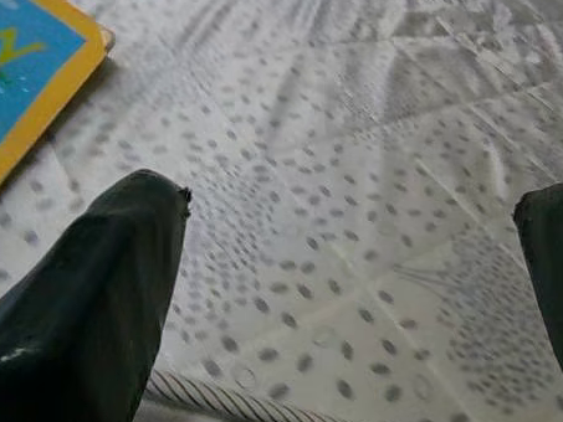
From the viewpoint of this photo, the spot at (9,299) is 0.064 m away.
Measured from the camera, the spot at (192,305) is 0.226 m away.
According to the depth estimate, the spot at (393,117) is 0.357 m from the camera.
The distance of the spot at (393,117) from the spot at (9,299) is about 0.324 m.
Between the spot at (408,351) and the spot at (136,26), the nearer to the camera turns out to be the spot at (408,351).
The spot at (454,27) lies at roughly 0.492 m from the camera.
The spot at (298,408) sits 0.208 m from the camera.
